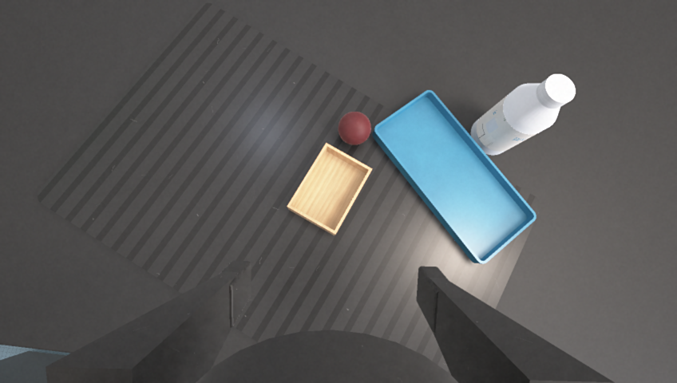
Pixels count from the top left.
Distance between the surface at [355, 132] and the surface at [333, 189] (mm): 73
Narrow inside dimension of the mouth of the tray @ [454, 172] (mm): 91
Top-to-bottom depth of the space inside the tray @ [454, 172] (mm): 13
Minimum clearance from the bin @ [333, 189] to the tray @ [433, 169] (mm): 34
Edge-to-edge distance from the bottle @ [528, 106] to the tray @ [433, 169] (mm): 8
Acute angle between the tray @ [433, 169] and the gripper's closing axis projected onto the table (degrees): 51
